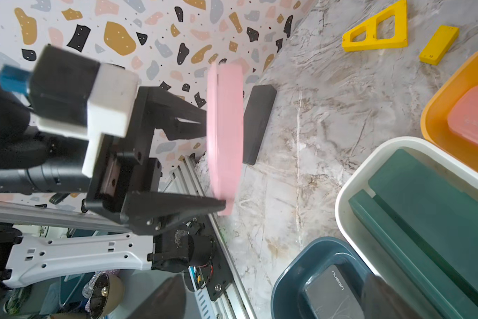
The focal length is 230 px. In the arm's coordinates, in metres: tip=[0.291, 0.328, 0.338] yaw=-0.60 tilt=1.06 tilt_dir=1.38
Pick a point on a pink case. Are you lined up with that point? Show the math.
Pink case: pixel (225, 75)
Going straight down, the gripper lands at: (406, 285)
Error right in the picture ≈ -0.035 m
Error up in the picture ≈ 0.118 m
Picture right, in the arm's axes = (cos(yaw), sin(yaw)) = (cos(-0.60), sin(-0.60)) = (0.825, -0.565)
Picture up, in the arm's axes = (-sin(yaw), cos(yaw)) = (0.565, 0.825)
Move = error right × picture right + error up × picture up = -0.035 × (0.825, -0.565) + 0.118 × (0.565, 0.825) = (0.038, 0.117) m
New position = tip + move = (0.291, 0.328) + (0.038, 0.117) = (0.329, 0.445) m
Distance to move = √(0.038² + 0.117²) = 0.123 m
Lined up (within 0.02 m)? 0.123 ≥ 0.02, so no
